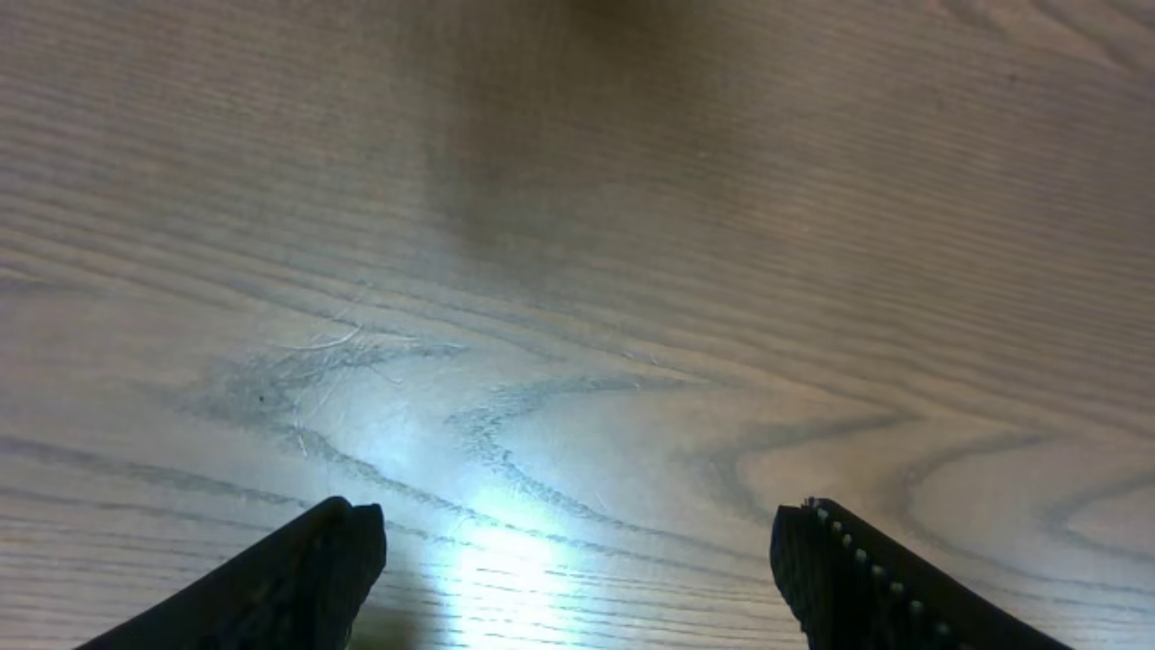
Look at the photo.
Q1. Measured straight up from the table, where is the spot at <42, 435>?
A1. about 0.000 m

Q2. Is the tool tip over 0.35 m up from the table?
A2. no

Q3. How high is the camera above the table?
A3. about 0.247 m

